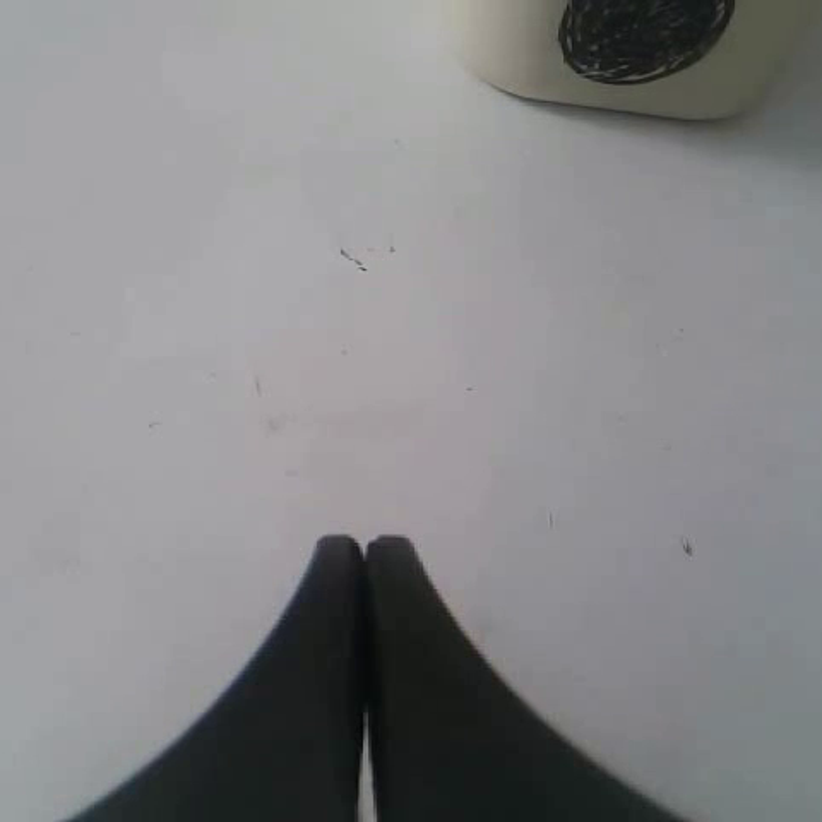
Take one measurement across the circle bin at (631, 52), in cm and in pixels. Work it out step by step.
Actual size: about 13.8 cm
Edge pixels: (463, 59), (781, 59)
Apparent size = 781 - 463 = 318 px
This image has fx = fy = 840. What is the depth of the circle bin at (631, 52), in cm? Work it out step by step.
Distance from the camera = focal length * actual size / apparent size = 840 * 13.8 / 318 = 36.5 cm
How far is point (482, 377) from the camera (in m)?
0.290
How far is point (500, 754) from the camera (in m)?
0.068
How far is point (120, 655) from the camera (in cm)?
21.7
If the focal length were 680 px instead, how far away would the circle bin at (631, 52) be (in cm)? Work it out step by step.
Distance from the camera = focal length * actual size / apparent size = 680 * 13.8 / 318 = 29.5 cm
